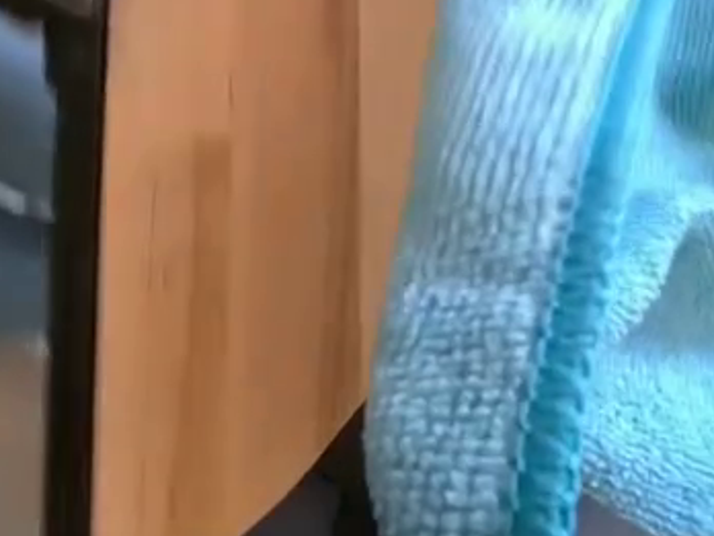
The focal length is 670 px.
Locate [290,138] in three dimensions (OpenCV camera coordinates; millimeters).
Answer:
(-21, -40, 208)

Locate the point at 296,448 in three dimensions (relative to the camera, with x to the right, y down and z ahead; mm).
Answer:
(-18, 53, 194)

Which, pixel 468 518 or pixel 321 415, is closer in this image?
pixel 468 518

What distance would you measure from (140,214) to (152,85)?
0.147 ft

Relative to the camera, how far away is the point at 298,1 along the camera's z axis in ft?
0.700

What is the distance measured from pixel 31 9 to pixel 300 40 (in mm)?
88

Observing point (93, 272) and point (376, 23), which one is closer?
point (376, 23)

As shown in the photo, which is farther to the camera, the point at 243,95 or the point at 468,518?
the point at 243,95

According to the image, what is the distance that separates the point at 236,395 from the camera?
0.665 ft

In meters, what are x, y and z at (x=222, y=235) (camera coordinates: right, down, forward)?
(-0.043, -0.010, 0.212)

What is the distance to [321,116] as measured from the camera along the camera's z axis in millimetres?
206

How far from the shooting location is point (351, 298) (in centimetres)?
19.4

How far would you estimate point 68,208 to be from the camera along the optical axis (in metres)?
0.234

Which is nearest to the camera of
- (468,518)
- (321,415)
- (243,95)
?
(468,518)

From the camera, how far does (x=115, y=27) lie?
0.776ft

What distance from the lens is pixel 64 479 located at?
22.2 centimetres

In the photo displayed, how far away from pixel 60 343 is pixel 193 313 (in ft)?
0.184

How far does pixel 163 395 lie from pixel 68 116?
0.106 meters

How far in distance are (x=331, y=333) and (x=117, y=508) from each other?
0.307 ft

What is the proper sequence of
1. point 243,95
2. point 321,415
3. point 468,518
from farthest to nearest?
point 243,95
point 321,415
point 468,518

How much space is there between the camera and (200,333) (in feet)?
0.688

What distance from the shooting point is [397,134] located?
0.197m
